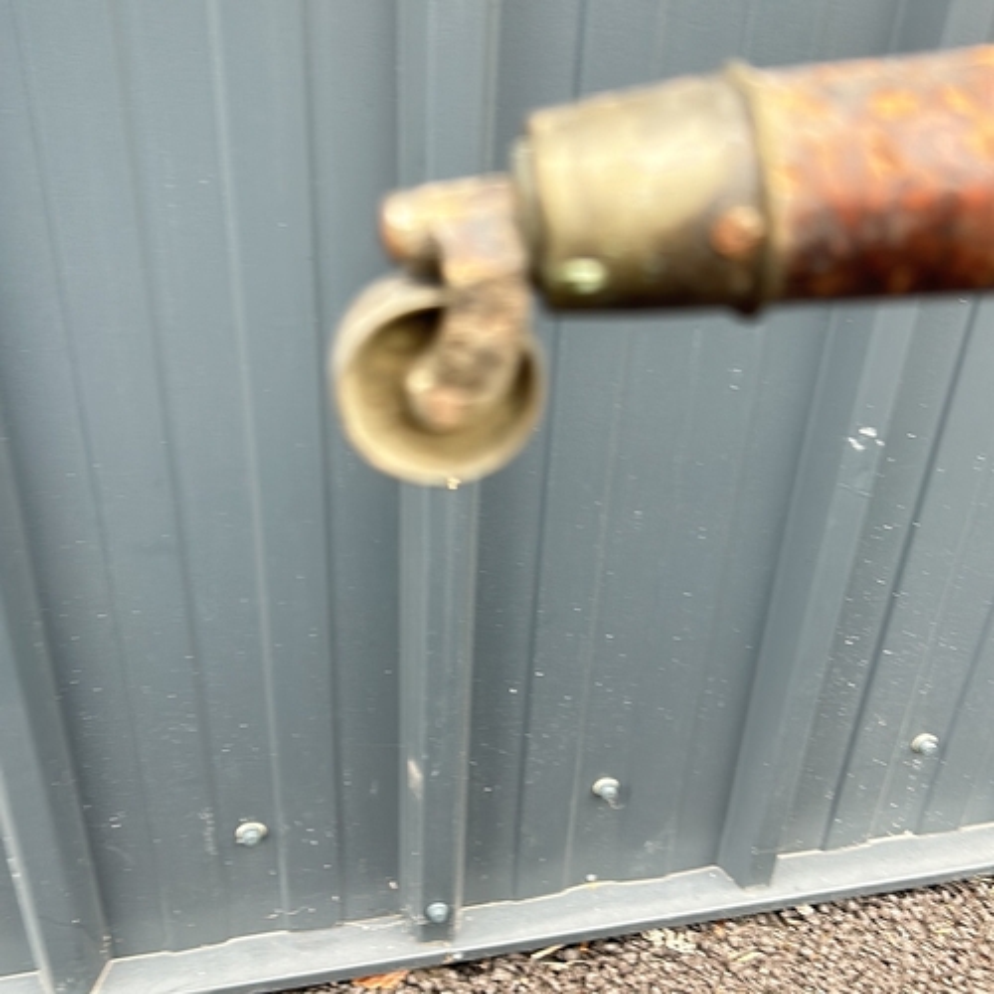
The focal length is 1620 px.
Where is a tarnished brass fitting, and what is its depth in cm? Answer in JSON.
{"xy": [444, 340], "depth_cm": 24.2}
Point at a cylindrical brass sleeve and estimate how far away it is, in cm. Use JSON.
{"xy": [645, 197], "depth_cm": 22.9}
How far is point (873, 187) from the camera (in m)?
0.225
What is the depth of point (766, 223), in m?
0.227
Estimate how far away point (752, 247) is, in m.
0.229
